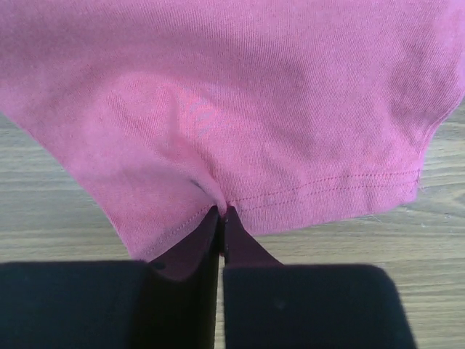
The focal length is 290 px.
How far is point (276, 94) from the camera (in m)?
0.132
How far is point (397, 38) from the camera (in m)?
0.124
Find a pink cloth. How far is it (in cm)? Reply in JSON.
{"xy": [291, 112], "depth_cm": 13.6}
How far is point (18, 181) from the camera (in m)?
0.137
